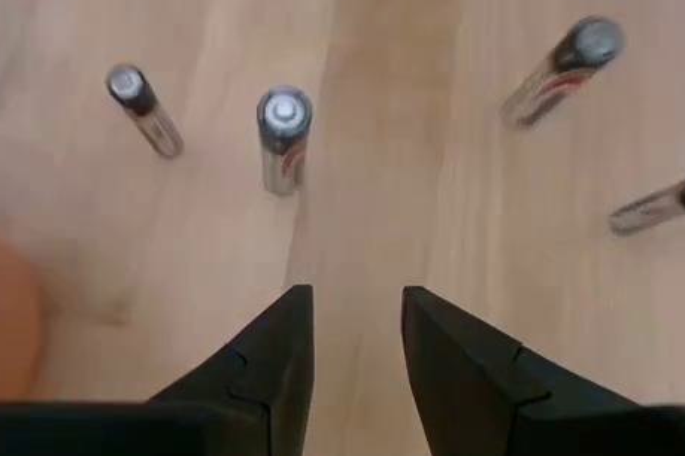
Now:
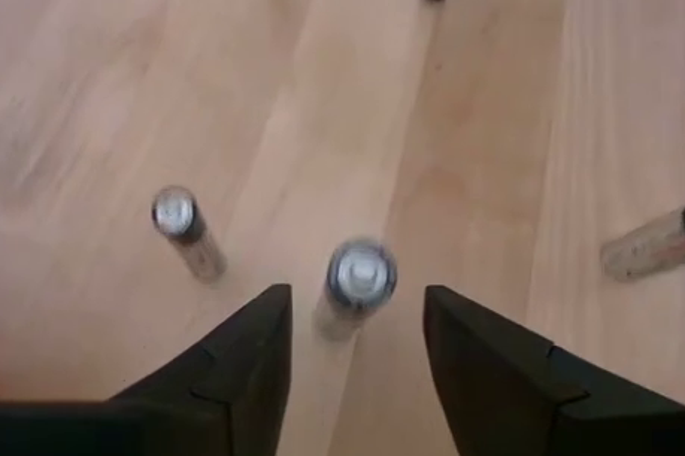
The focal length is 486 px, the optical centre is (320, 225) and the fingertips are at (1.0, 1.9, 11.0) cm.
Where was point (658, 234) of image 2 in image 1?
[537, 77]
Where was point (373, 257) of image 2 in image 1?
[293, 99]
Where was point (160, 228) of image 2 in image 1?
[115, 96]
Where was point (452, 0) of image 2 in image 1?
out of view
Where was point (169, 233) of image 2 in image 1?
[122, 99]
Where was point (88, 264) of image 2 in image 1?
[64, 153]
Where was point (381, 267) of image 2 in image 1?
[299, 106]
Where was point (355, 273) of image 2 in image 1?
[278, 110]
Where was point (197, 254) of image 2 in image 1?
[153, 126]
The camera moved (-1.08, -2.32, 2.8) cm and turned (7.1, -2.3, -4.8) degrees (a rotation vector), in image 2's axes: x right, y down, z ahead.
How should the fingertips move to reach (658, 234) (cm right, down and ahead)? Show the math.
In image 1: (537, 77)
Lens distortion: small
Corrected for the turn = (537, 77) rotated by (-7.1, 2.3, 4.8) degrees = (564, 158)
Disparity in x = 564 - 658 = -94 px
Pixels from centre = 564 - 320 = 244 px
Depth = (focal length * move right - pixels from centre * move ahead) / disparity = (486 * (-1.08) - 244 * 2.8) / (-94) = (-524.88 - 683.2) / (-94) = -1208.08 / (-94) = 12.9 cm
Right of the camera = (x - centre x) * depth / focal length = (658 - 320) * 12.9 / 486 = 9.0 cm
Down from the camera = (y - centre y) * depth / focal length = (234 - 225) * 12.9 / 486 = 0.2 cm
From the fingertips = (right, down, depth) - fingertips = (9.0, 0.2, 12.9) - (1.0, 1.9, 11.0) = (8.0, -1.7, 1.9) cm
Would closing now pinch that exact spot? no
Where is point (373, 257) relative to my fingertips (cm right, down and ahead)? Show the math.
In image 1: (293, 99)
Lens distortion: small
Corrected for the turn = (293, 99) rotated by (-7.1, 2.3, 4.8) degrees = (321, 161)
Disparity in y = 161 - 257 = -96 px
Pixels from centre = 161 - 225 = -64 px
Depth = (focal length * move down - pixels from centre * move ahead) / disparity = (486 * (-2.32) - (-64) * 2.8) / (-96) = (-1127.52 - (-179.2)) / (-96) = -948.32 / (-96) = 9.9 cm
Right of the camera = (x - centre x) * depth / focal length = (373 - 320) * 9.9 / 486 = 1.1 cm
Down from the camera = (y - centre y) * depth / focal length = (257 - 225) * 9.9 / 486 = 0.7 cm
From the fingertips = (right, down, depth) - fingertips = (1.1, 0.7, 9.9) - (1.0, 1.9, 11.0) = (0.1, -1.2, -1.1) cm
Would closing now pinch that exact spot? maybe
